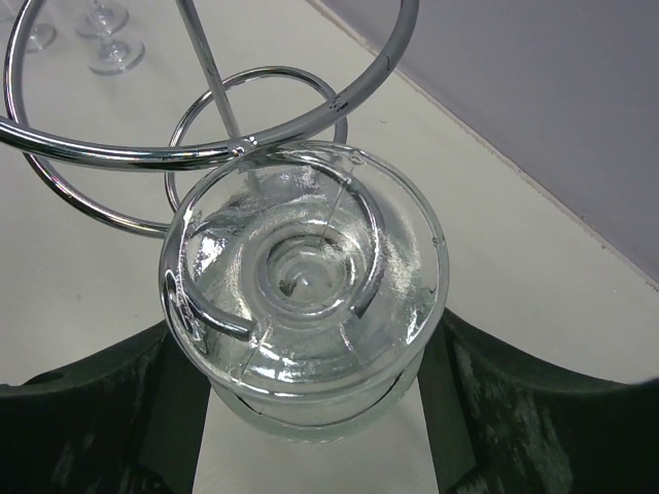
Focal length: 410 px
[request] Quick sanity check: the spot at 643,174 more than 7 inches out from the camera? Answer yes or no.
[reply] yes
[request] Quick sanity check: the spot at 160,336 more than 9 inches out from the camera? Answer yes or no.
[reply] no
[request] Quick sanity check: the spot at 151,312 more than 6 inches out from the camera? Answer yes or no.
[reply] yes
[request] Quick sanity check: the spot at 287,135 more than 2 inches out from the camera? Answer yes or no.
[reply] yes
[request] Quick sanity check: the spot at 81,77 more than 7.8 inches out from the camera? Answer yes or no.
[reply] yes
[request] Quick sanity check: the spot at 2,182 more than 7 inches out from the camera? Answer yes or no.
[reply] yes
